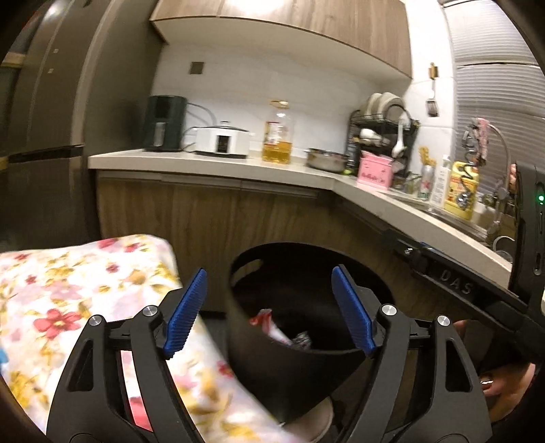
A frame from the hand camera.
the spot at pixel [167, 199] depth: 0.694m.
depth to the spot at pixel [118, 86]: 0.605m.
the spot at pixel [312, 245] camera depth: 0.348m.
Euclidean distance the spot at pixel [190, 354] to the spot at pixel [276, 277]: 0.199m.
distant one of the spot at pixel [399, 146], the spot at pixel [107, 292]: The spot at pixel [399, 146].
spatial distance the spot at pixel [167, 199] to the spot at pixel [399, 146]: 1.040m.
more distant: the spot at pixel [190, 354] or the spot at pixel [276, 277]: The spot at pixel [276, 277].
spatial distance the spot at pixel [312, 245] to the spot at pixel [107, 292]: 0.355m.
